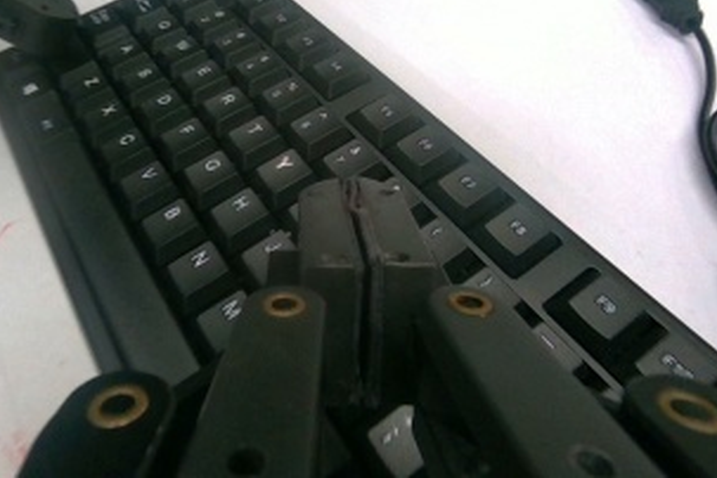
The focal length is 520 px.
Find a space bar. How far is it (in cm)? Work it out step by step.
Location: (154, 353)
Edges: (85, 277), (136, 251)
Size in pixels = sqrt((136 - 85)**2 + (277 - 251)**2) = 57 px
Physical size ~ 1.6 cm
Depth = focal length * physical size / size in pixels = 520 * 1.6 / 57 = 14.6 cm
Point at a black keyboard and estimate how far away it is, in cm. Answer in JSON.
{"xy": [218, 105], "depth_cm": 18.1}
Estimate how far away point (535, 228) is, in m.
0.14
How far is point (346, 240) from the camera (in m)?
0.08
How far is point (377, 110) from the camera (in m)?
0.17
